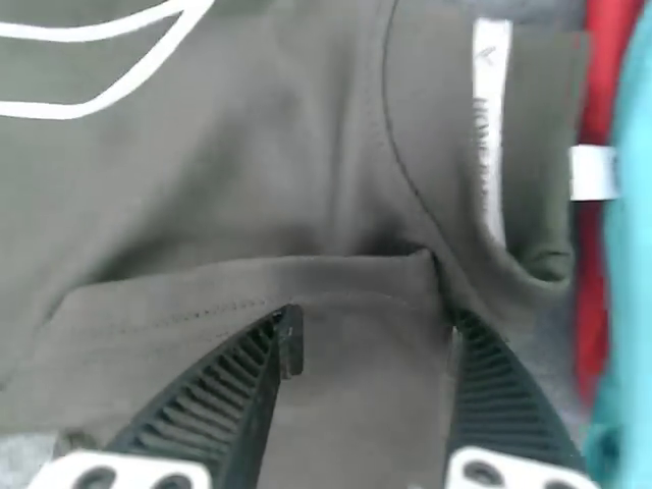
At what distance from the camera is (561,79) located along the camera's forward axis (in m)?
0.110

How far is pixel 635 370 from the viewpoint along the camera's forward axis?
0.117m

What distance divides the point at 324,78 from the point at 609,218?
85 mm

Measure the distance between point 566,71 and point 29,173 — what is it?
5.70 inches

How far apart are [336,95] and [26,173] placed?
9.0 centimetres

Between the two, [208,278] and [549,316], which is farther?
[549,316]

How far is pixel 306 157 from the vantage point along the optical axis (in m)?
0.128

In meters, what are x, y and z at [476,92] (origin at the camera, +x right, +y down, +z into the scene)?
(0.034, -0.037, 0.112)

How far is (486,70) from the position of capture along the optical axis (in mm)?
110

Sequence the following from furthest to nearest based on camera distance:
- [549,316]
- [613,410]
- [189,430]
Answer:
[549,316], [613,410], [189,430]

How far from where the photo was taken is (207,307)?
0.137 metres

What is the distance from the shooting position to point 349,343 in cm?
13.8

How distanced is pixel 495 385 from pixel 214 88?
10.3 cm

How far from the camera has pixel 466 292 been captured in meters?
0.129

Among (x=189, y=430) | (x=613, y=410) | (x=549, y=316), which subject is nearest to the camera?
(x=189, y=430)

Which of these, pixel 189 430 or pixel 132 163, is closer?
pixel 189 430

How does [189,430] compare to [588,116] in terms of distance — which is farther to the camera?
[588,116]

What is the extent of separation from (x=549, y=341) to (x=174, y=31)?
0.518ft

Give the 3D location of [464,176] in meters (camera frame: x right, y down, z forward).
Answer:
(0.033, -0.017, 0.118)

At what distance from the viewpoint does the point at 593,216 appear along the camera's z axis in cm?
13.5

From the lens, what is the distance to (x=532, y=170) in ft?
0.379

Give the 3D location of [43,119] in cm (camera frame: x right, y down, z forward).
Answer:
(-8.4, -3.6, 13.1)
